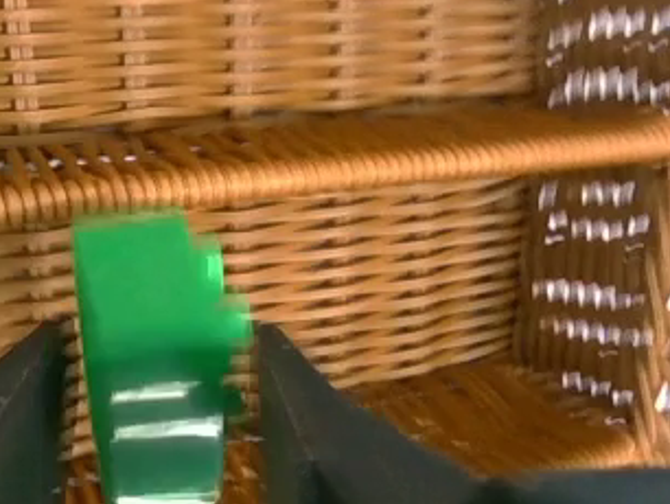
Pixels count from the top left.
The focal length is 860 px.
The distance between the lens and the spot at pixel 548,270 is 273 millimeters.
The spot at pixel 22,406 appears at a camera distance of 120 millimeters.
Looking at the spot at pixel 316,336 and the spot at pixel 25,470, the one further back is the spot at pixel 316,336.
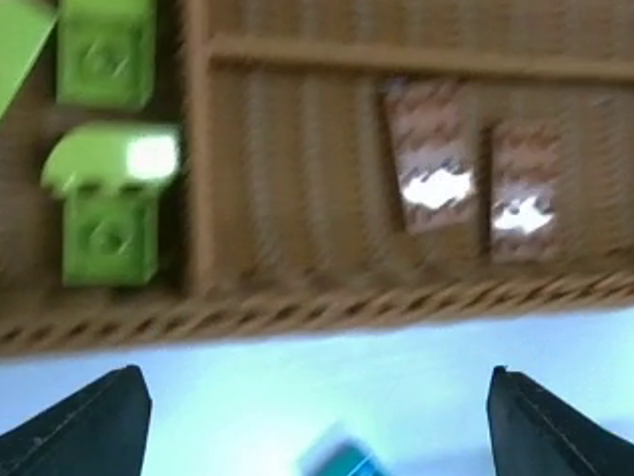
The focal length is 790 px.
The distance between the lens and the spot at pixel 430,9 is 362 millimeters.
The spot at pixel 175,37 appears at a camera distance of 300 millimeters.
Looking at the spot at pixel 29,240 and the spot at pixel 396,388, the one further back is the spot at pixel 396,388.
